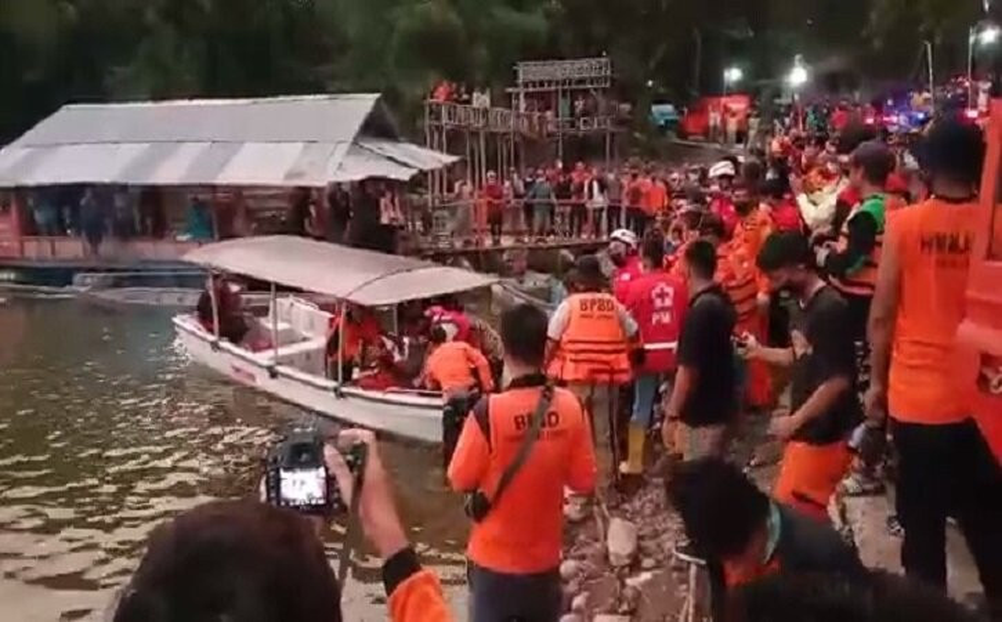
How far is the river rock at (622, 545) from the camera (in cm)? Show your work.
Endpoints: (620, 517), (620, 567)
Actual size ≈ 31.3 cm
Size in pixels = 567 − 517 = 50 px
Focal length ≈ 1510 px
Depth = focal length × actual size ÷ size in pixels = 1510 × 31.3 ÷ 50 = 945.3 cm
